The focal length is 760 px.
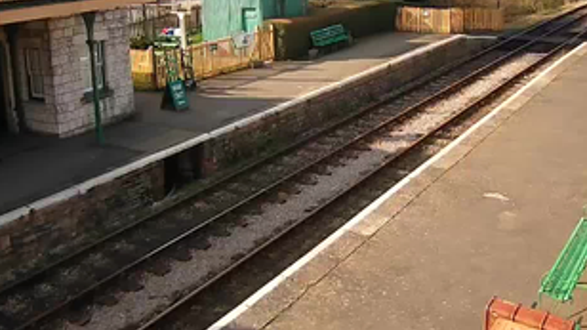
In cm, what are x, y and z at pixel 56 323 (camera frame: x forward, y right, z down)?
(946, -283, 188)

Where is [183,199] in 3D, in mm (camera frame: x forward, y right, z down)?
(13076, -1841, 569)

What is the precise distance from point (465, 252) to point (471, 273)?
61 centimetres

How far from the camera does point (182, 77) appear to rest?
753 inches

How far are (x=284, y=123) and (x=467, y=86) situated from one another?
7.52m

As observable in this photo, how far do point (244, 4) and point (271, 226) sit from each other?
14300mm

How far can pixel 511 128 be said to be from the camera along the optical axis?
15088mm

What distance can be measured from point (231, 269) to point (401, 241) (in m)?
2.33

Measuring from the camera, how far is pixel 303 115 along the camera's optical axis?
57.3 feet

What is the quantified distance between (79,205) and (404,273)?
5.62 m

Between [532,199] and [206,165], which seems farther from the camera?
[206,165]

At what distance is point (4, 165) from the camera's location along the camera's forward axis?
13.3m

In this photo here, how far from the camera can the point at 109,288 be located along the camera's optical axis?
1026 cm

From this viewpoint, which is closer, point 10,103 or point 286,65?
point 10,103

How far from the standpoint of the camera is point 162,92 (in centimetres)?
1861

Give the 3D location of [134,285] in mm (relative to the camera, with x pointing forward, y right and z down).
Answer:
(10360, -2095, 1582)

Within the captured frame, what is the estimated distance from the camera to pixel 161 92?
62.0 ft

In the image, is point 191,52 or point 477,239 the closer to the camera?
point 477,239

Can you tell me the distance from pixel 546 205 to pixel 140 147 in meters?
7.36

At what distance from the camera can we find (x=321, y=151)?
51.9ft

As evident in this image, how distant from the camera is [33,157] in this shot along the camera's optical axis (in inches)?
539

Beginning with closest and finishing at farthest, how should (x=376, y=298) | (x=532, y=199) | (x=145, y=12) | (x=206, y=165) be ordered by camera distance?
(x=376, y=298) → (x=532, y=199) → (x=206, y=165) → (x=145, y=12)

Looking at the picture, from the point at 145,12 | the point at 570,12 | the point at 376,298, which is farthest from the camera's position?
the point at 570,12
